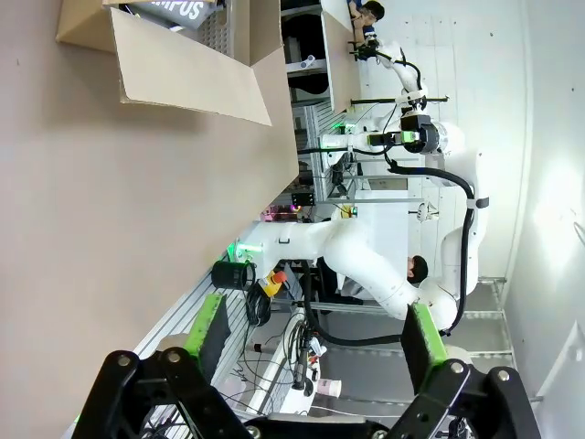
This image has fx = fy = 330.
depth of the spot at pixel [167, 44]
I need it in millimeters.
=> 354 millimeters
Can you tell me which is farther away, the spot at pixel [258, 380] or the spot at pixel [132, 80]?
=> The spot at pixel [258, 380]
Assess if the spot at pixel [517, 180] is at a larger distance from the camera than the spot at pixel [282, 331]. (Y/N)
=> Y
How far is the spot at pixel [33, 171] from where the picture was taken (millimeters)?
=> 292 millimeters
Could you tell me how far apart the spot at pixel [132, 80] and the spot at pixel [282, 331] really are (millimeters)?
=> 992 millimeters
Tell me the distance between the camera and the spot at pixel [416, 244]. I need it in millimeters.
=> 3670 millimeters
